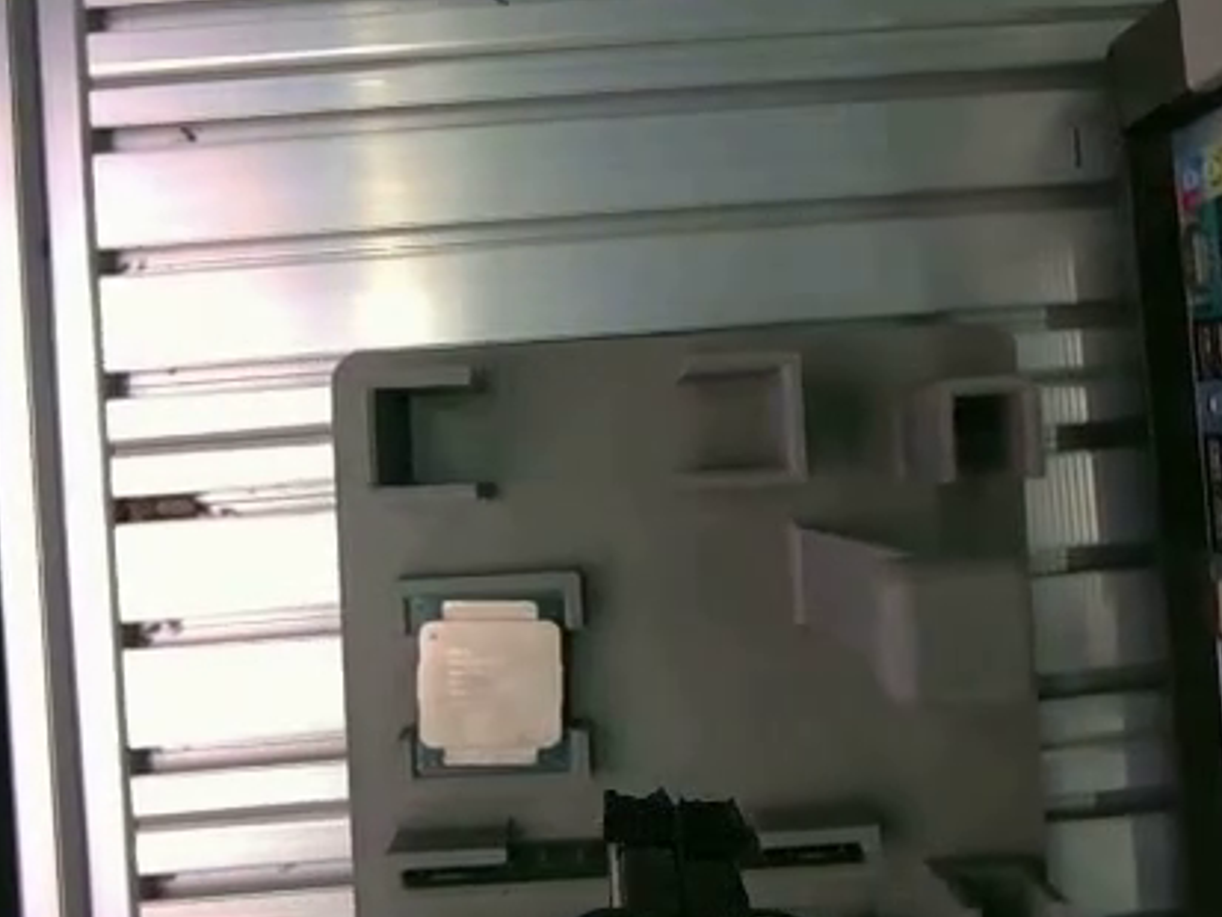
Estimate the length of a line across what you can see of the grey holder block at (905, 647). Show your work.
Real size ≈ 2.7 cm
Edges: (896, 698), (920, 564)
Size in pixels = sqrt((920 - 896)^2 + (698 - 564)^2) = 136 px
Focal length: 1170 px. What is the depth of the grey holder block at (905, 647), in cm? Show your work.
Depth = focal length * real size / size in pixels = 1170 * 2.7 / 136 = 23.2 cm
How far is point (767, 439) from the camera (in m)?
0.356
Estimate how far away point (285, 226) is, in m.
0.375
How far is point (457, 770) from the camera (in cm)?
35.3
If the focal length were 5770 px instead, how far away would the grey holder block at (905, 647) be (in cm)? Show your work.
Depth = focal length * real size / size in pixels = 5770 * 2.7 / 136 = 114.6 cm
